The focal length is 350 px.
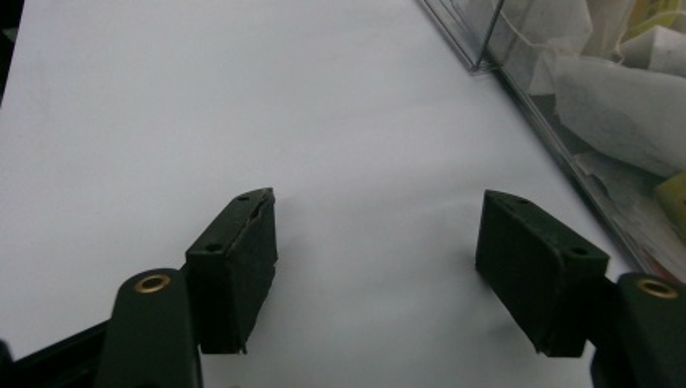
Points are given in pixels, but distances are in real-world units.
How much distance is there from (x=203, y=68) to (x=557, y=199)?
0.491 feet

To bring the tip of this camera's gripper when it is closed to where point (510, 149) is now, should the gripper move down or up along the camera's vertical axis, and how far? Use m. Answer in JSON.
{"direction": "up", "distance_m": 0.024}

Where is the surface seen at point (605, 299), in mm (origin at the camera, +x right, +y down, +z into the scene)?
(47, 19, 62)

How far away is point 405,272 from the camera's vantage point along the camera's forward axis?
0.352 feet

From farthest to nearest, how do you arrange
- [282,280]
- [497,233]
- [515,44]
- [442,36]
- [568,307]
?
[442,36] → [515,44] → [282,280] → [497,233] → [568,307]

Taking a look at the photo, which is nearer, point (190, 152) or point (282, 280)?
point (282, 280)

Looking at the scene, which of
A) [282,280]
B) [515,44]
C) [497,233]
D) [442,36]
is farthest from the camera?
[442,36]

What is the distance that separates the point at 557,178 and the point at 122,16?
0.209 metres

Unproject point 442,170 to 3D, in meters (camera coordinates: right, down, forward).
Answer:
(0.035, -0.009, 0.125)

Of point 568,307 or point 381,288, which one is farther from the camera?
point 381,288

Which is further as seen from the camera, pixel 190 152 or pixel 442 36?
pixel 442 36

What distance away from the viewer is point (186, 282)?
6.3cm

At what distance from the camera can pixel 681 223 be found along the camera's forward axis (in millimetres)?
93

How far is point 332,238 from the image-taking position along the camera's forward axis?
11.3 centimetres

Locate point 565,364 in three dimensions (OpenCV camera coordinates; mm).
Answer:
(53, 41, 83)

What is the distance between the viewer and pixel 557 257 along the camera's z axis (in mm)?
65

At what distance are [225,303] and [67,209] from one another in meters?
0.093

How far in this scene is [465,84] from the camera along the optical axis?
0.481 feet

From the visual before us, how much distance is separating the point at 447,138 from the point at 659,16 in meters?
0.064

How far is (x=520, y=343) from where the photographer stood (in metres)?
0.096

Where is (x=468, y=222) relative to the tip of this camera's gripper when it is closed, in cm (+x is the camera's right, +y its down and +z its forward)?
(3.2, 0.2, 0.2)

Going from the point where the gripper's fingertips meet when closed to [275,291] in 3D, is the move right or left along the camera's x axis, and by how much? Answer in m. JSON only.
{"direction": "left", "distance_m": 0.030}

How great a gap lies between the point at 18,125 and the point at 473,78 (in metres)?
0.185

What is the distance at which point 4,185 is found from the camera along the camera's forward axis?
4.90 inches

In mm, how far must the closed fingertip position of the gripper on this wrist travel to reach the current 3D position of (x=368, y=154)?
27

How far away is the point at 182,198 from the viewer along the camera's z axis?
121 mm

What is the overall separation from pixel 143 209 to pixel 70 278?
29mm
